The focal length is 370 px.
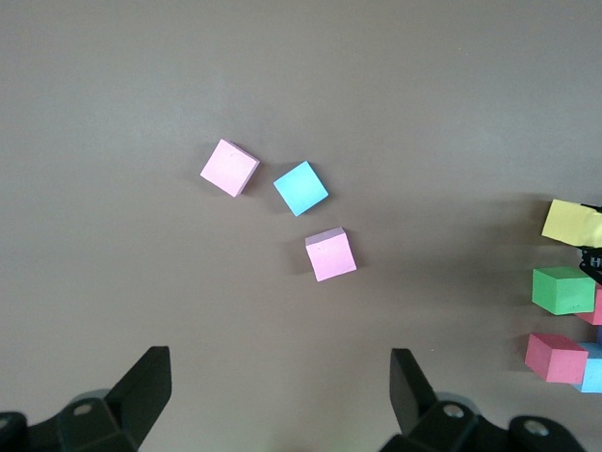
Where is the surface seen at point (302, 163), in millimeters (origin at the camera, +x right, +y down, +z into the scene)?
(3, -91, 545)

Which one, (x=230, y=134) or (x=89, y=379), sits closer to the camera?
(x=230, y=134)

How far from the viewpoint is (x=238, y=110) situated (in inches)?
23.15

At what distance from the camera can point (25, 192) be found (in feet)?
1.995

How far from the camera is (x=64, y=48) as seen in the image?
57.1 centimetres

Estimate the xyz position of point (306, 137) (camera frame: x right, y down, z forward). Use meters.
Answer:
(0.009, -0.141, 0.596)

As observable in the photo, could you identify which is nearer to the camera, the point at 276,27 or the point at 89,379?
the point at 276,27

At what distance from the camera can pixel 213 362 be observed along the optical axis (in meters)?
0.662

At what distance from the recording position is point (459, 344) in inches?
25.90

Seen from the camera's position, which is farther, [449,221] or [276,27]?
[449,221]

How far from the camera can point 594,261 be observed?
0.527 metres

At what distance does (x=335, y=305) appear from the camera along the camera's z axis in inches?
25.37

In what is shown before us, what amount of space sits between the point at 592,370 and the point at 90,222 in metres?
0.865

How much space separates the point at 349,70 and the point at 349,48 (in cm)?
3.2

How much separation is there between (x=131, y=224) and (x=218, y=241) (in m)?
0.146

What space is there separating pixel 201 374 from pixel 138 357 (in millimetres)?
116

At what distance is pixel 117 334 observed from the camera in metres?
0.652

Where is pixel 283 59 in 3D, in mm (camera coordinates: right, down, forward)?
(-27, -257, 575)

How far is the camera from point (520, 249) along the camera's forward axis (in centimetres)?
62.9

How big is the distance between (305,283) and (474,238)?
295 mm

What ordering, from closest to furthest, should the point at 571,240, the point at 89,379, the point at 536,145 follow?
the point at 571,240 < the point at 536,145 < the point at 89,379

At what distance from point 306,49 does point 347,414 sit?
2.075 ft

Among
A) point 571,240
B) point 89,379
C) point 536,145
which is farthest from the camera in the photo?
point 89,379
